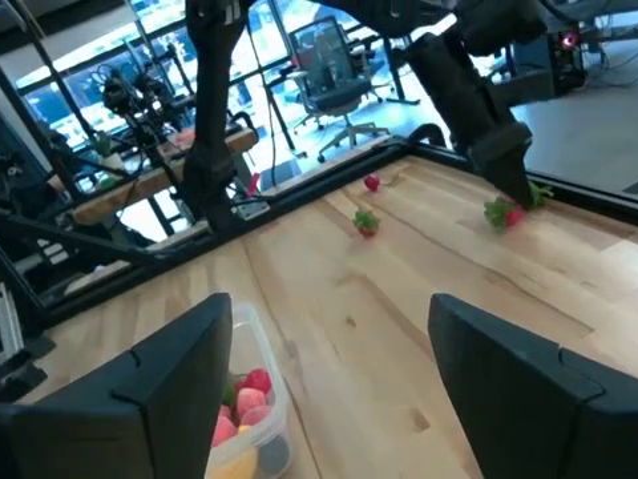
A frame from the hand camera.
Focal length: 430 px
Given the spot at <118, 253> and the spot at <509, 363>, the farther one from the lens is the spot at <118, 253>.
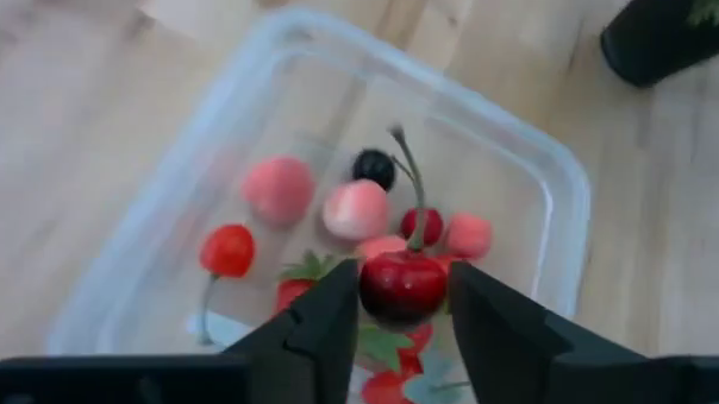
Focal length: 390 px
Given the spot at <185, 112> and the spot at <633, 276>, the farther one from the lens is the spot at <633, 276>.
